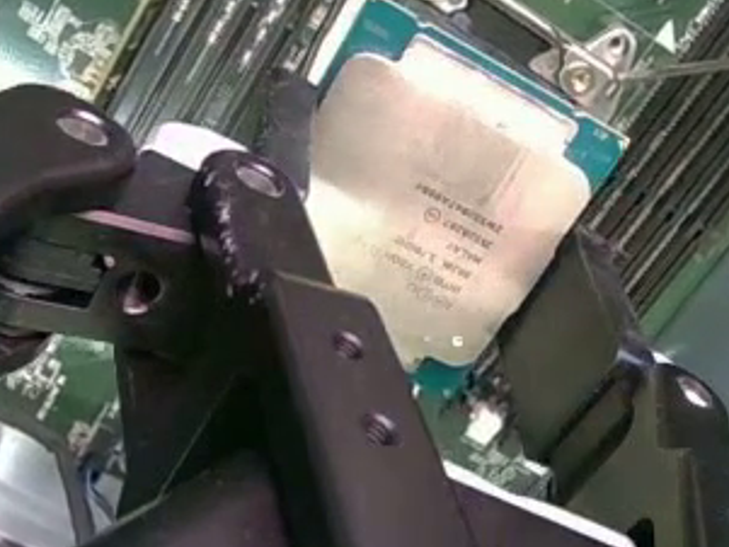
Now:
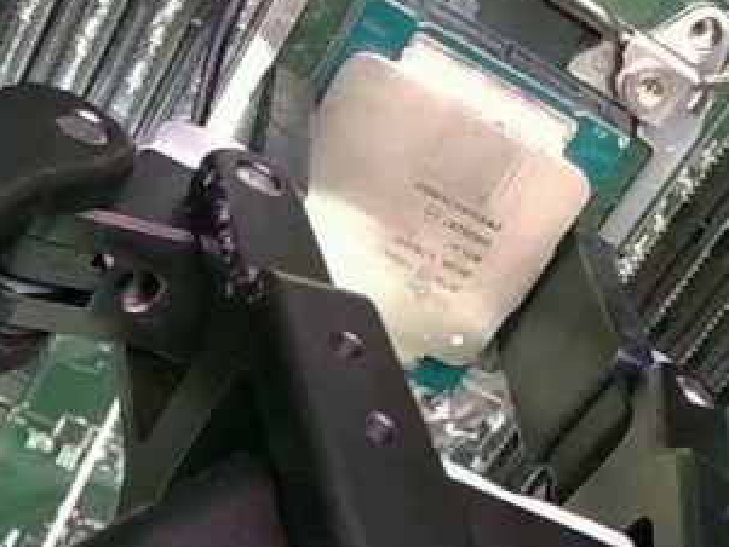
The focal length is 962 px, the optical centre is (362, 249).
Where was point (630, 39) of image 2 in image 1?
[569, 48]
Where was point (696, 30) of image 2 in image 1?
[613, 43]
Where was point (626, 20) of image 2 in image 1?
[566, 35]
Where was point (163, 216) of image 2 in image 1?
on the gripper
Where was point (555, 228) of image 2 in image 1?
moved
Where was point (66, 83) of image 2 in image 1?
[200, 63]
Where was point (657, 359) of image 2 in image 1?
on the gripper
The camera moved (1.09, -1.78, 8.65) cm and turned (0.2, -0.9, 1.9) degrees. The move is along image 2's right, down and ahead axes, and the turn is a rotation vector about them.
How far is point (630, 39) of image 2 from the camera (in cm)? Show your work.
Same point in image 1: (569, 48)
Lens distortion: small
With the camera's turn undone = (569, 48) rotated by (-0.2, 0.9, -1.9) degrees = (578, 44)
Shift in x = 578 - 630 = -52 px
Pixels from centre = 578 - 362 = 216 px
Depth = (focal length * move right - pixels from centre * move ahead) / shift = (962 * 1.09 - 216 * 8.65) / (-52) = (1048.58 - 1868.4) / (-52) = -819.82 / (-52) = 15.8 cm
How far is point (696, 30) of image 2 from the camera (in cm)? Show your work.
Same point in image 1: (613, 43)
Lens distortion: small
With the camera's turn undone = (613, 43) rotated by (-0.2, 0.9, -1.9) degrees = (622, 37)
Shift in x = 622 - 696 = -74 px
Pixels from centre = 622 - 362 = 260 px
Depth = (focal length * move right - pixels from centre * move ahead) / shift = (962 * 1.09 - 260 * 8.65) / (-74) = (1048.58 - 2249) / (-74) = -1200.42 / (-74) = 16.2 cm
